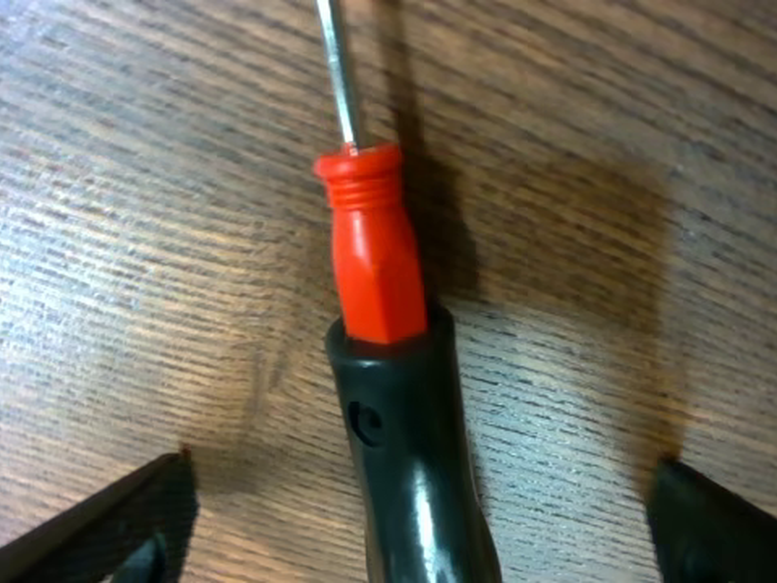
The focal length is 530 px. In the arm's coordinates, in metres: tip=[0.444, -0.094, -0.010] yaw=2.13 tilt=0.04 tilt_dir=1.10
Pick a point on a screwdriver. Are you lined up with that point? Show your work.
Screwdriver: at (384, 308)
Going straight down, the gripper lands at: (418, 482)
Offset right in the image ≈ -0.004 m
Offset up in the image ≈ 0.043 m
Image right, in the arm's axes = (cos(yaw), sin(yaw)) = (cos(2.13), sin(2.13)) = (-0.531, 0.848)
Image up, in the arm's axes = (-sin(yaw), cos(yaw)) = (-0.848, -0.531)
Move = offset right × image right + offset up × image up = -0.004 × (-0.531, 0.848) + 0.043 × (-0.848, -0.531) = (-0.034, -0.026) m
Goal = tip + move = (0.444, -0.094) + (-0.034, -0.026) = (0.410, -0.120) m
Distance to move = √((-0.034)² + (-0.026)²) = 0.043 m
Lined up (within 0.02 m)? 0.043 ≥ 0.02, so no
